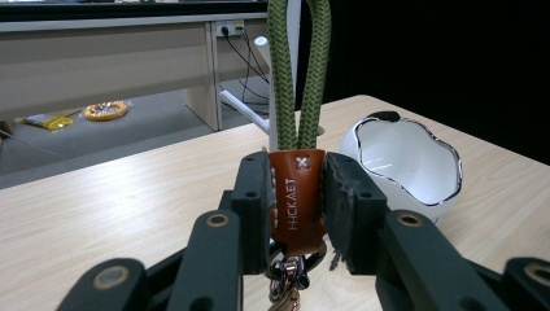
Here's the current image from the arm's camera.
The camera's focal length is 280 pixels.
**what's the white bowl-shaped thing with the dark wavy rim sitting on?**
the light wooden table

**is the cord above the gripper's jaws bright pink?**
no, it's olive green

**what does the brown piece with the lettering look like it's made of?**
it looks like it's made of leather.

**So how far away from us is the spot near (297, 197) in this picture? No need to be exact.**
That's 0.1 metres.

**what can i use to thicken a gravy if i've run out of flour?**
cornstarch mixed with cold water

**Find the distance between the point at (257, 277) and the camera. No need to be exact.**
Close to 0.3 metres.

